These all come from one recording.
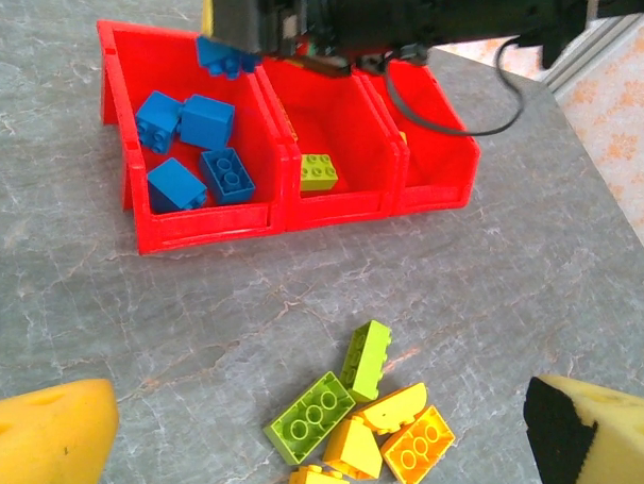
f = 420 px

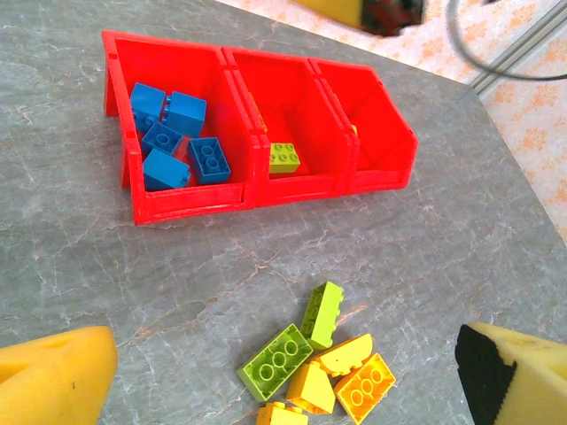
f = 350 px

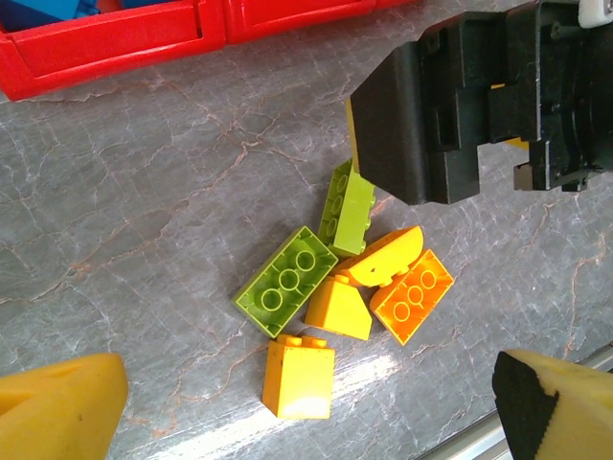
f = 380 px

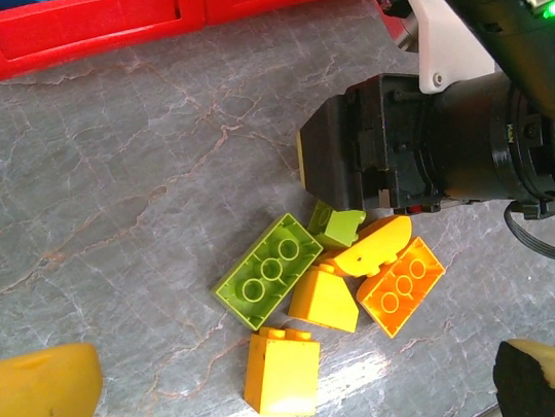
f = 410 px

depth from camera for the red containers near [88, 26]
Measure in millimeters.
205 mm
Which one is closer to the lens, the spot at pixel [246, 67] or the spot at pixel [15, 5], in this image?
the spot at pixel [15, 5]
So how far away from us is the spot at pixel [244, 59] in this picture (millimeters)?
277 mm
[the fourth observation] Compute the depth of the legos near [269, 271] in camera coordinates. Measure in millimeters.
242 mm
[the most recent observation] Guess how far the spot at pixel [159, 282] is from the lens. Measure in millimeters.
232 mm
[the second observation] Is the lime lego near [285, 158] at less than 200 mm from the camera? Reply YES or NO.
NO
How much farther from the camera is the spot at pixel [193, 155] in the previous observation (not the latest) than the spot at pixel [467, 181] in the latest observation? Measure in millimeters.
68 mm
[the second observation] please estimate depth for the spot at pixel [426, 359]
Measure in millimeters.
397 mm
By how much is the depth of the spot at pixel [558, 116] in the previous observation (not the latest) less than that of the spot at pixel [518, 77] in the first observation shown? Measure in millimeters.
694 mm
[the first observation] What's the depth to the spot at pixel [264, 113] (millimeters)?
347 mm
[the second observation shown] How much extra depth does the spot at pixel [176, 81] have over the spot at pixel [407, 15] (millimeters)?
184 mm
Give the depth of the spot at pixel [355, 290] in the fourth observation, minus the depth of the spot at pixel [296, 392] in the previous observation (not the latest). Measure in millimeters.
59 mm
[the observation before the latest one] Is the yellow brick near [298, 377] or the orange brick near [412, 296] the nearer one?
the yellow brick
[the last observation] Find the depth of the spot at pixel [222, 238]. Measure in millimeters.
249 mm
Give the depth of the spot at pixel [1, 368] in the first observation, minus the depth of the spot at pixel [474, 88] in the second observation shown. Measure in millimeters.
-626 mm
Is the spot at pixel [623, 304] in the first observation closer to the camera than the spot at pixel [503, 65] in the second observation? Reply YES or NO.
YES
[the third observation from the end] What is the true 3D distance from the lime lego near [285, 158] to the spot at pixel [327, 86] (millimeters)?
106 mm
